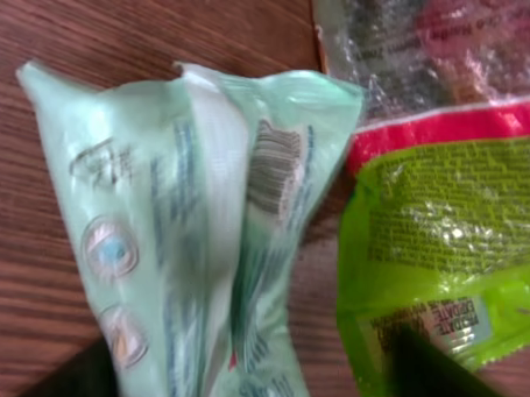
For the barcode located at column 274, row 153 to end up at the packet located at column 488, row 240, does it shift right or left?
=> right
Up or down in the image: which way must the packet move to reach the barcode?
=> up
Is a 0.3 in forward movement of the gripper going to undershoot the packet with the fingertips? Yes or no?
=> yes
